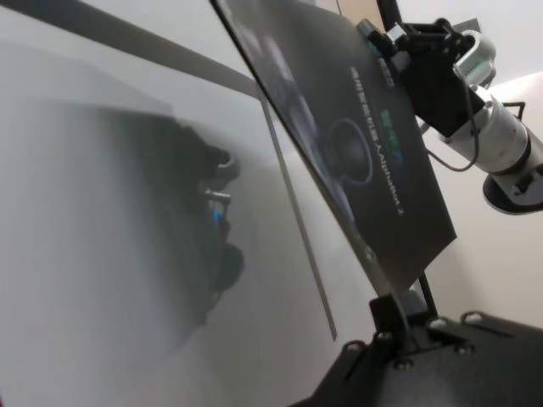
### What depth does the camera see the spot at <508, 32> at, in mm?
1479 millimetres

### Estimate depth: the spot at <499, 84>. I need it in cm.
150.6 centimetres

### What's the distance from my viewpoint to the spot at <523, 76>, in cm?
150.3 centimetres

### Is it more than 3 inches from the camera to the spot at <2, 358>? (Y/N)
Y

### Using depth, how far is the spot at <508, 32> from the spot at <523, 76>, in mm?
134 millimetres

